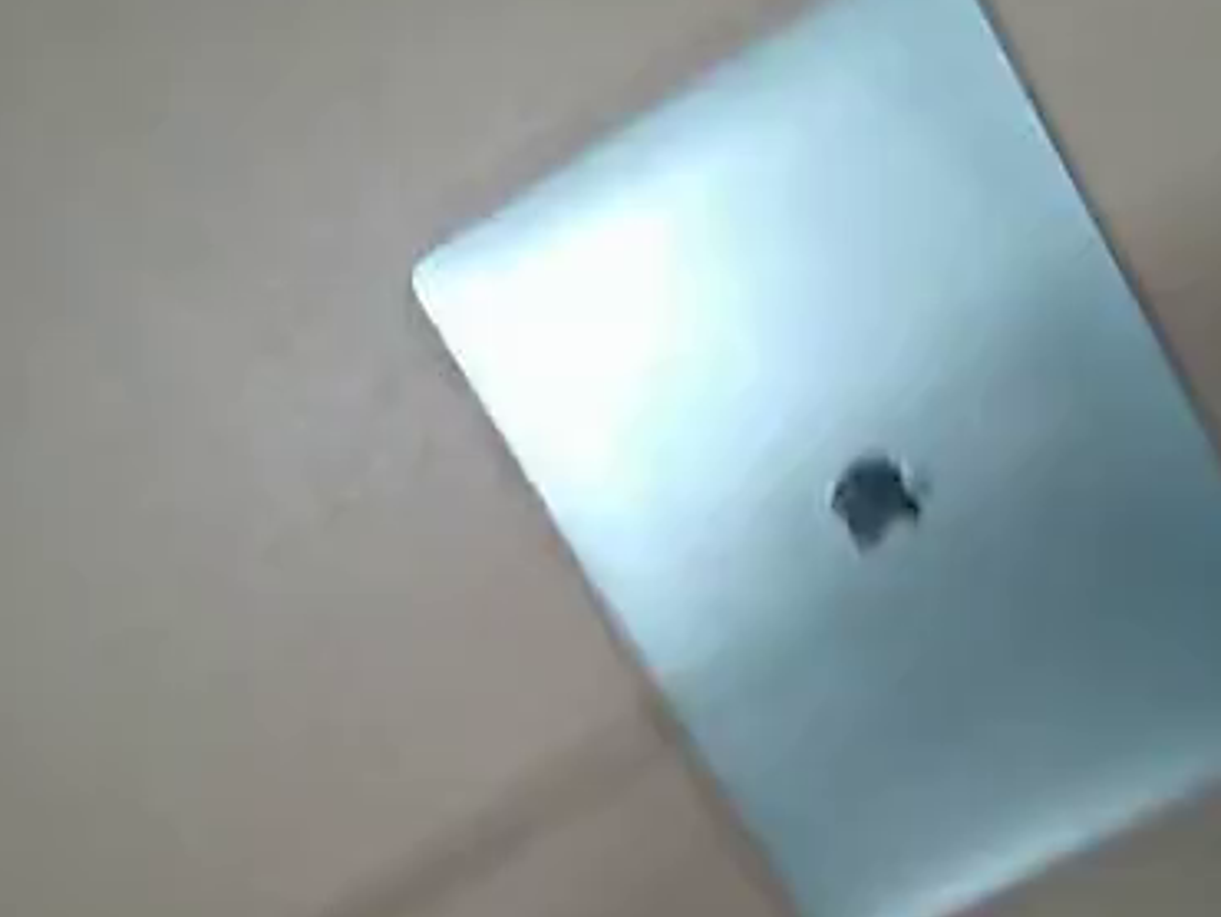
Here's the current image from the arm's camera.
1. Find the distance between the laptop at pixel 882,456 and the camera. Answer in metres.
0.464 m
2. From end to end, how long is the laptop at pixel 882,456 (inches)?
12.4 in
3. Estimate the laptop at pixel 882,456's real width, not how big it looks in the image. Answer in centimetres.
22.2 cm
